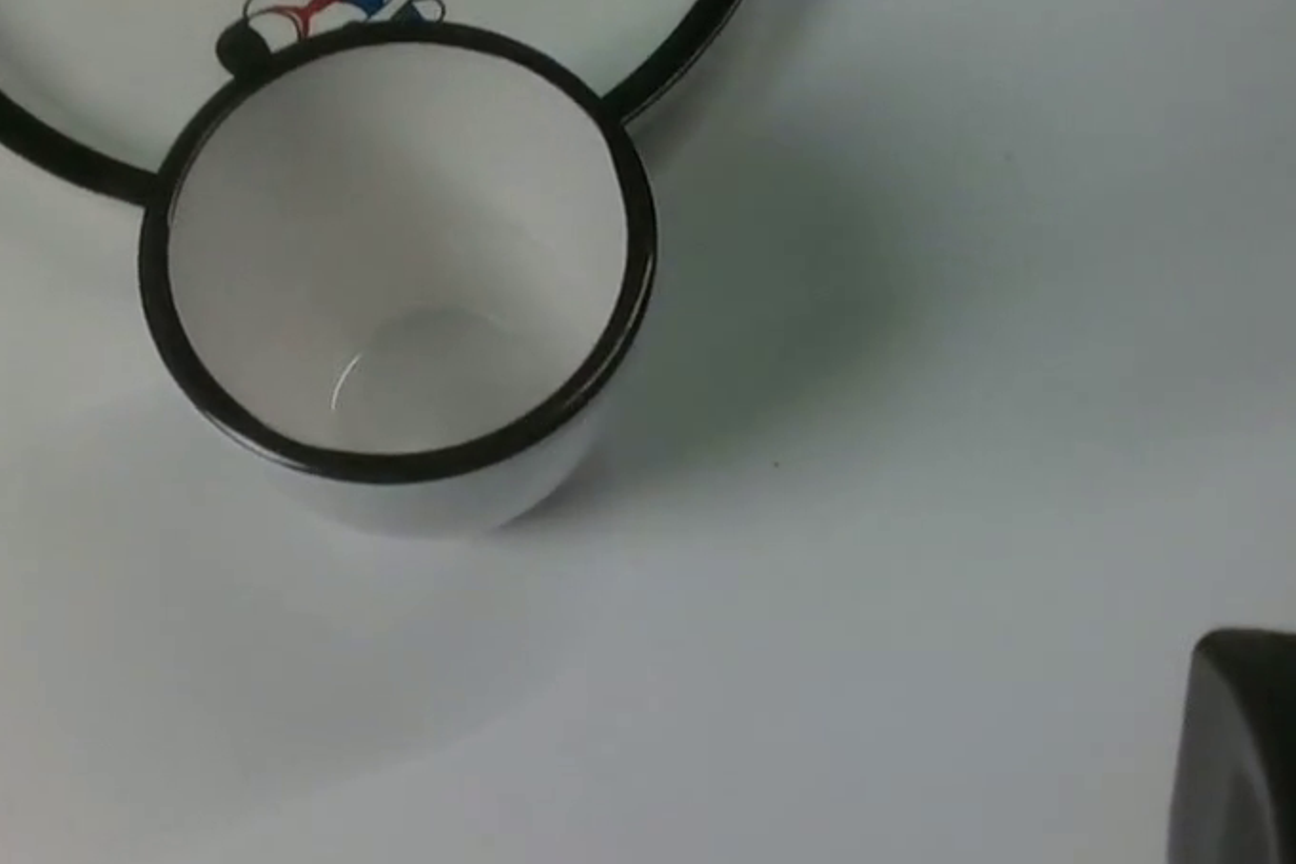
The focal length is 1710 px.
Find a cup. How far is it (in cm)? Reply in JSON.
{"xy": [396, 231], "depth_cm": 30.5}
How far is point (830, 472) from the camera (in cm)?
32.5
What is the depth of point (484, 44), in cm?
27.2
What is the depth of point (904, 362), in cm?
33.5
